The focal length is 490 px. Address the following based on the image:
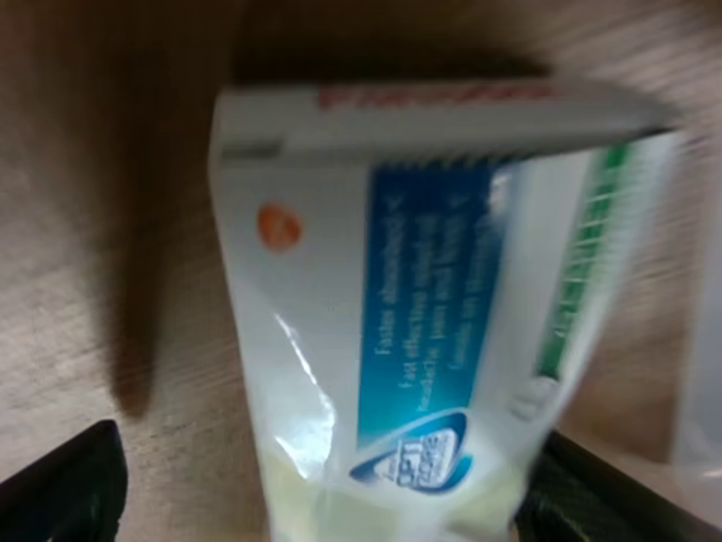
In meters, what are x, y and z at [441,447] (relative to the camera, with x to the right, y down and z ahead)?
(0.011, 0.025, 0.069)

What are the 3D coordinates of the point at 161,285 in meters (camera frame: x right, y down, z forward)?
(-0.034, 0.002, 0.081)

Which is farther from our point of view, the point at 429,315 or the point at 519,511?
the point at 519,511

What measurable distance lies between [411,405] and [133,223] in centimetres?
5.0

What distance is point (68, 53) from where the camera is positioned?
0.059 meters

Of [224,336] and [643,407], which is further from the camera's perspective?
[643,407]

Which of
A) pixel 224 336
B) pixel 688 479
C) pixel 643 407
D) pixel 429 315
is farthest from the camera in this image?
pixel 688 479

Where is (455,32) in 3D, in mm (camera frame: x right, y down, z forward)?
(13, -32, 67)

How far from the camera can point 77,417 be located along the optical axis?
0.095m

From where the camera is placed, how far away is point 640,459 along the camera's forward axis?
0.143 metres

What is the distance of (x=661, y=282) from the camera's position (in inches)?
4.06

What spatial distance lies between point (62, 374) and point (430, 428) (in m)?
0.069

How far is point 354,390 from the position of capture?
62 mm

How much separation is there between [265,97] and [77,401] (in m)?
0.072

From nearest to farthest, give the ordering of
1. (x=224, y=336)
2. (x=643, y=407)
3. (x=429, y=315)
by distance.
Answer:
(x=429, y=315) → (x=224, y=336) → (x=643, y=407)

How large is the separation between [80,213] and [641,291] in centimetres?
10.6

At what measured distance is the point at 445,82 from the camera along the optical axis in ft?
0.227

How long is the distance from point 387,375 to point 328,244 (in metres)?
0.019

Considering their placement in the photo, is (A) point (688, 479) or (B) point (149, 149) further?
(A) point (688, 479)

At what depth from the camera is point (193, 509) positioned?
12.0 cm

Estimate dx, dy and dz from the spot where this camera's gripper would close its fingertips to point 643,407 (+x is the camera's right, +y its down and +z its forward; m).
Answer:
(0.080, 0.000, 0.034)

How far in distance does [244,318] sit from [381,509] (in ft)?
0.127

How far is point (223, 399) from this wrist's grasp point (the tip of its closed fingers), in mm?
22

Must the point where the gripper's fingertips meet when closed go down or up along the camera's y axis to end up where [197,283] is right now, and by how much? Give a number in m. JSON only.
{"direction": "up", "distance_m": 0.032}

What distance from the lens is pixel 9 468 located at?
0.328 feet

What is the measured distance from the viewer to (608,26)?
0.071m

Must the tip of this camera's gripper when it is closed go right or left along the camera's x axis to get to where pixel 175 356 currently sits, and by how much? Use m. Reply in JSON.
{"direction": "left", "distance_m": 0.026}
